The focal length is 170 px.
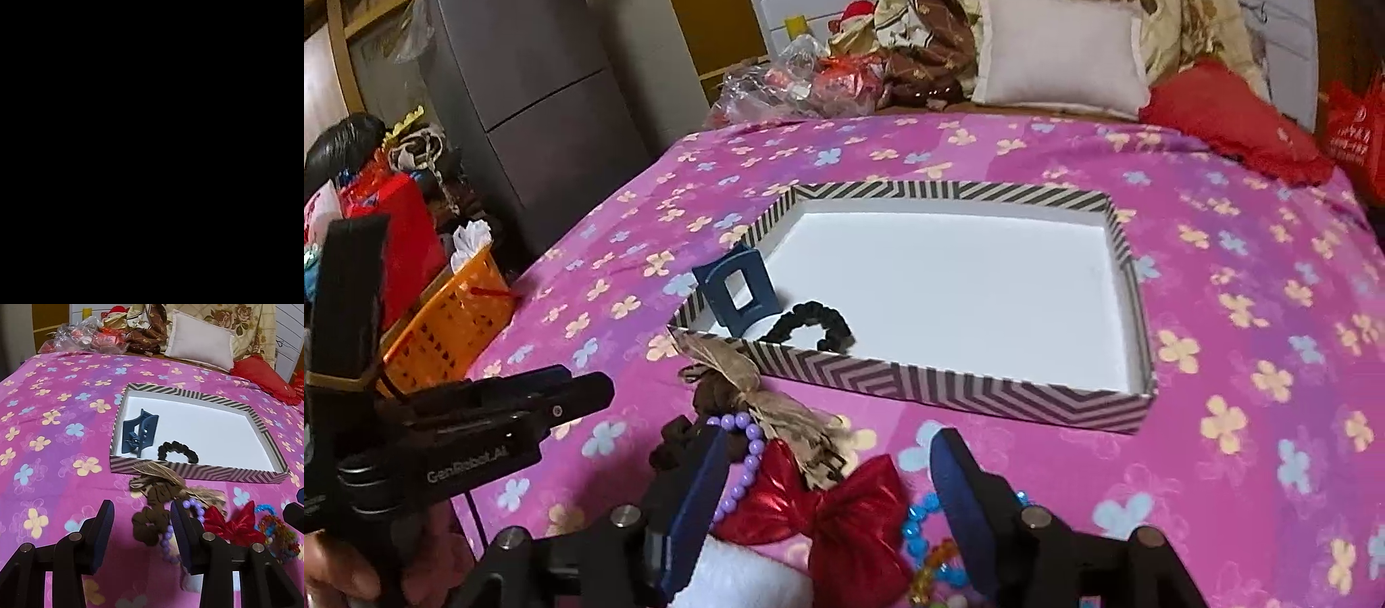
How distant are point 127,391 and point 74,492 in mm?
250

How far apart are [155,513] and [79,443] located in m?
0.176

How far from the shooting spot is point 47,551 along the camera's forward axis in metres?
0.061

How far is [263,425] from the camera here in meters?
0.343

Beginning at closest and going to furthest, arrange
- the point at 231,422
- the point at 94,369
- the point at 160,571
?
the point at 160,571 < the point at 231,422 < the point at 94,369

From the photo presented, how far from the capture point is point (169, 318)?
77.6 cm

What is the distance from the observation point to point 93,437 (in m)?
0.287

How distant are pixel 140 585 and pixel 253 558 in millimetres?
145

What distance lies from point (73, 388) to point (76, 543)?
0.435m

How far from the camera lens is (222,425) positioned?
0.364 m

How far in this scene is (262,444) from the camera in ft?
1.117

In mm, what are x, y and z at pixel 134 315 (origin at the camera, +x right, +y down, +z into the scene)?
(-89, -812, 736)

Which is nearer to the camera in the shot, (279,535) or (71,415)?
(279,535)

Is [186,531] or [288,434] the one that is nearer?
[186,531]

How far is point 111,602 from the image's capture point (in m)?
0.130

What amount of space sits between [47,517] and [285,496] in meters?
0.408

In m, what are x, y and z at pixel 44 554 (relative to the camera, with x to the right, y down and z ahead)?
(-0.051, 0.047, 0.059)

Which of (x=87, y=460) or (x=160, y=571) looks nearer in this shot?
(x=160, y=571)

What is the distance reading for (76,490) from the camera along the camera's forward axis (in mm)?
215

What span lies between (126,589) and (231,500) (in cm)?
19.5

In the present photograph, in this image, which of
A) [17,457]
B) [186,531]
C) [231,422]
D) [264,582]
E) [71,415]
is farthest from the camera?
[231,422]

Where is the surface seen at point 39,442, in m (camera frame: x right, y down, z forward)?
(-0.205, -0.025, 0.261)

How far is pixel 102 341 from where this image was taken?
0.700 meters
